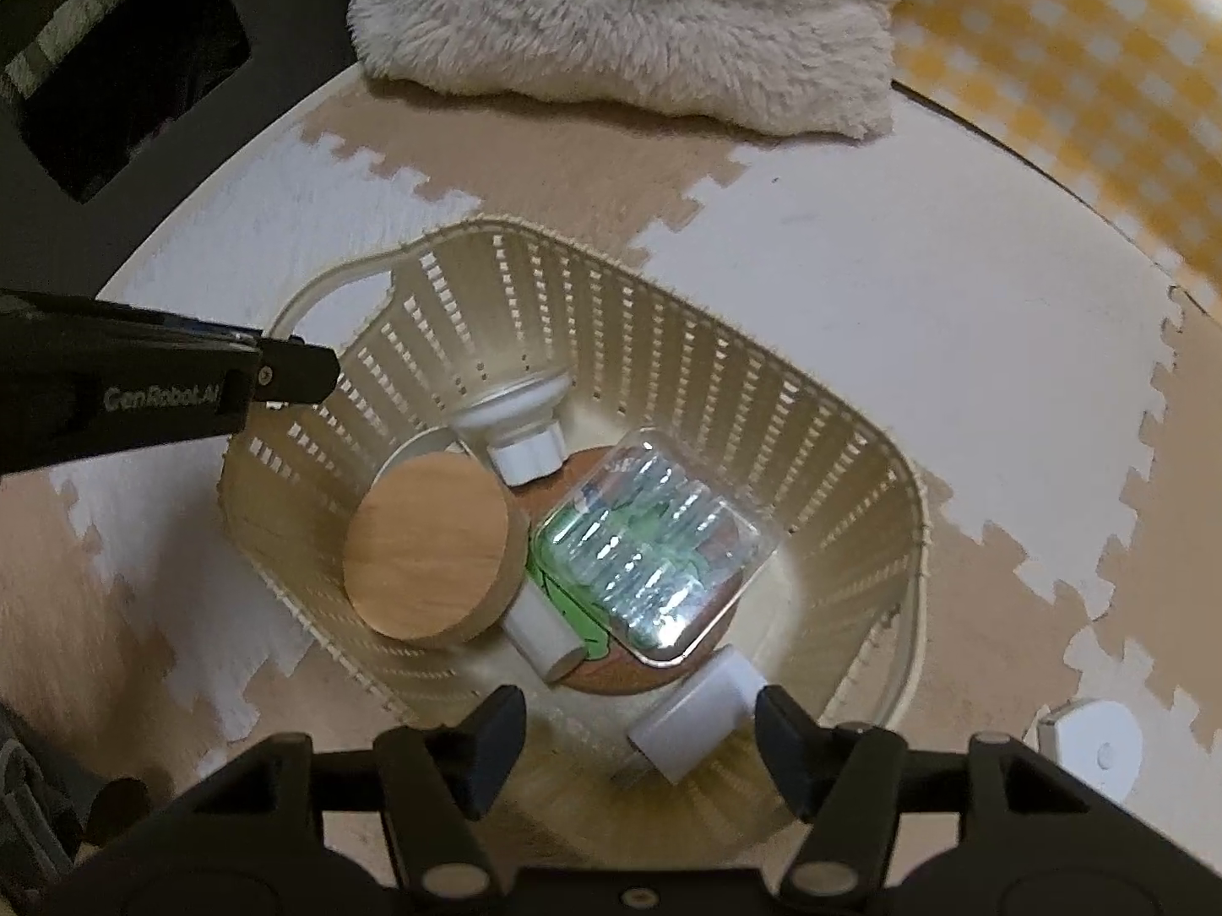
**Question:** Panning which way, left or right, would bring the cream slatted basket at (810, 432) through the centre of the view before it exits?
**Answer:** right

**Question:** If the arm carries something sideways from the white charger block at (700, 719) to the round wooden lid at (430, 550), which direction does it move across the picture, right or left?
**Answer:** left

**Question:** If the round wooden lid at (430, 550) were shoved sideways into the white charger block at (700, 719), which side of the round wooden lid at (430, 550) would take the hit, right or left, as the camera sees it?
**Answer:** right

